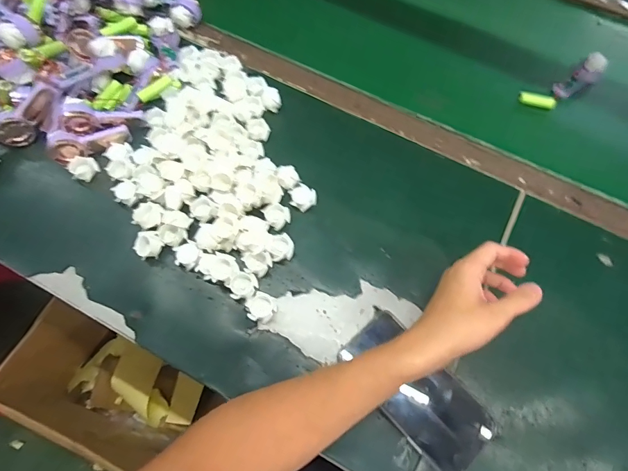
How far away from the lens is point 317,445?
35.1cm

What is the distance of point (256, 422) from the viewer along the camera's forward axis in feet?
1.138

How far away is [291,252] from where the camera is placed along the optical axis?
0.465 m

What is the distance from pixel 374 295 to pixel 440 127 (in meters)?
0.277

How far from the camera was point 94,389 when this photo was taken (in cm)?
100.2

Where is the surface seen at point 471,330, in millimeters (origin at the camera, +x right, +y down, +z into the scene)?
(132, 80, 313)

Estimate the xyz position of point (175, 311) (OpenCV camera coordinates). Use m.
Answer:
(-0.155, 0.086, 0.453)

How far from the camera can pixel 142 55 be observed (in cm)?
55.7

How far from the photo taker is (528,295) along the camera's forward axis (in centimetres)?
32.9

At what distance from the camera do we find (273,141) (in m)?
0.536

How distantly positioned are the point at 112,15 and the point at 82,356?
0.724 metres

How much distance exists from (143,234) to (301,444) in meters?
0.286

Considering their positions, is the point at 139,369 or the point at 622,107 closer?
the point at 622,107

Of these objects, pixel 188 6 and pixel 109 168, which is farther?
pixel 188 6

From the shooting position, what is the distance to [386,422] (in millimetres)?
393

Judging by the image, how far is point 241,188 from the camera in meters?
0.471

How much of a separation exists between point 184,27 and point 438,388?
62.3 cm

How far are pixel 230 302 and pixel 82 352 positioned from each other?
653 millimetres

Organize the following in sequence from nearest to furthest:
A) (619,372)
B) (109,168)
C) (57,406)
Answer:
(619,372), (109,168), (57,406)

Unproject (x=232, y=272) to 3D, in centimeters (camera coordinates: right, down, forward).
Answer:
(-8.9, 4.1, 44.0)

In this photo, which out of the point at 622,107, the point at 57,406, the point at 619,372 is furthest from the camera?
the point at 57,406

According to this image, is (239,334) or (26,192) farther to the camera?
(26,192)

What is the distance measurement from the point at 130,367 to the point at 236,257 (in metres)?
0.695
